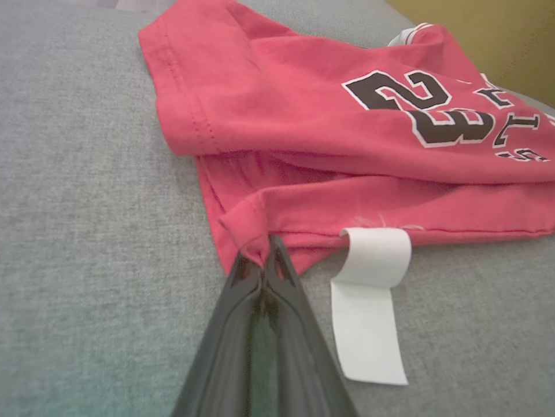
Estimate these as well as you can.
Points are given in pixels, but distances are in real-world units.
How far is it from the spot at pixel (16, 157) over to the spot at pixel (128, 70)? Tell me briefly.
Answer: 8.7 cm
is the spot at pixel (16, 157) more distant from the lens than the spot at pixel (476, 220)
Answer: nope
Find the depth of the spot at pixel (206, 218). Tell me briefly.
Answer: The spot at pixel (206, 218) sits about 11.1 cm away.
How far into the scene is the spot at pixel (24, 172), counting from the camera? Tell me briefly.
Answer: It's 10.1 cm away.
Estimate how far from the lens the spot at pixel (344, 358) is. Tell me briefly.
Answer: 9.3 cm, roughly.
